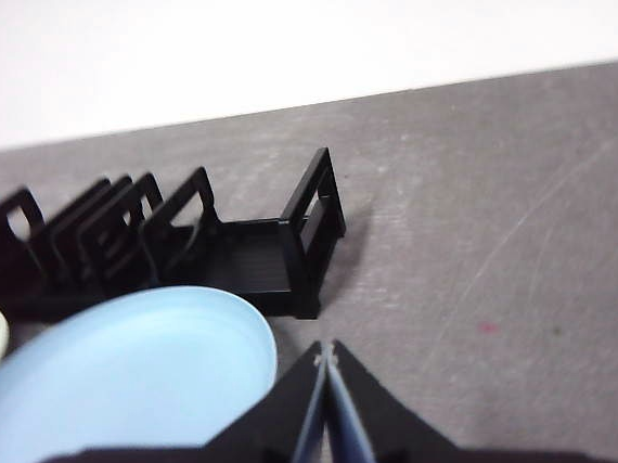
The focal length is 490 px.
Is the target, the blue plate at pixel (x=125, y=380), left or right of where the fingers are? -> left
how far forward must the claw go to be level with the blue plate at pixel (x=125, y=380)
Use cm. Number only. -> 17.3
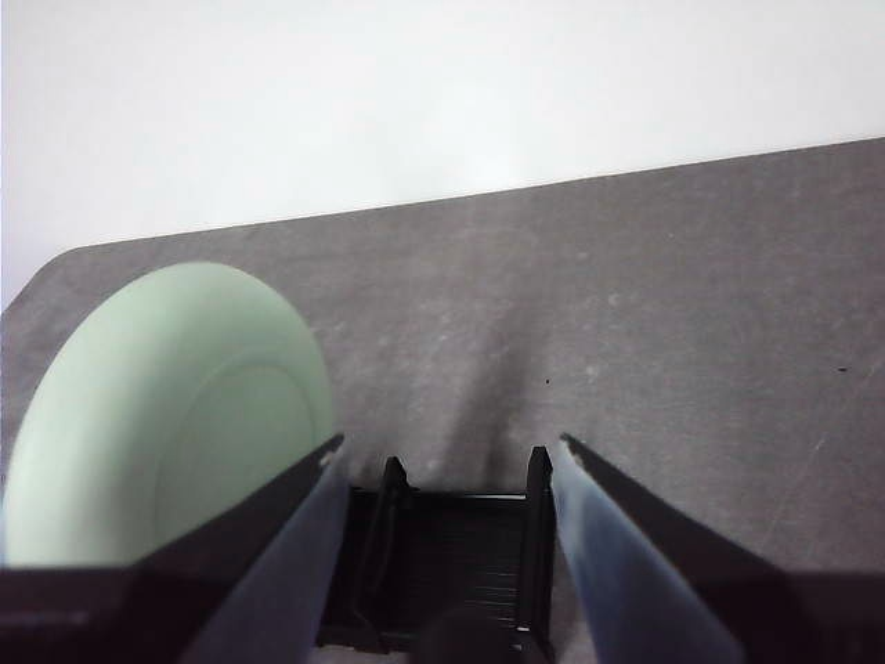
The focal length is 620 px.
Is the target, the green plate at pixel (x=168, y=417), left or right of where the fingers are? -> left
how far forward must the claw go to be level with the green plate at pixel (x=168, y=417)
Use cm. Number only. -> 13.5
